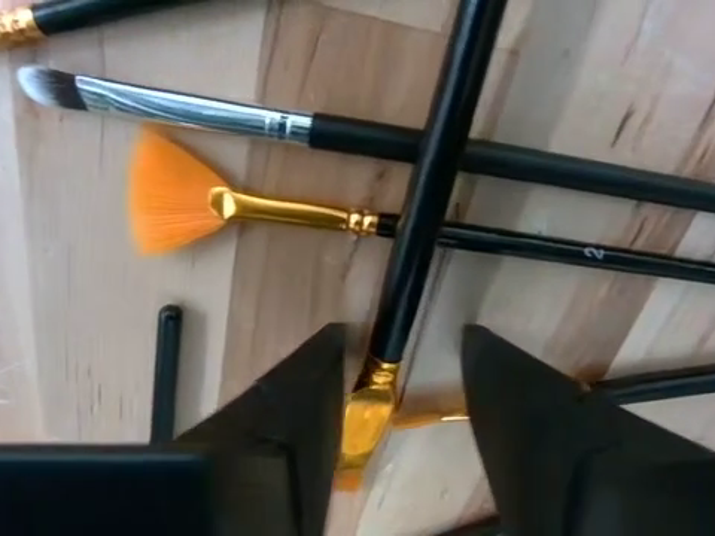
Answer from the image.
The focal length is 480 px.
the spot at (240,307) range from camera: 10.7 cm
depth at the orange fan brush at (179,194): 9.4 cm
closer: the spot at (468,112) or the gold ferrule at (370,410): the spot at (468,112)
camera range to the spot at (426,213): 8.6 cm
the spot at (468,112) distance from the orange fan brush at (179,194): 5.6 cm
camera depth of the spot at (514,285): 10.1 cm
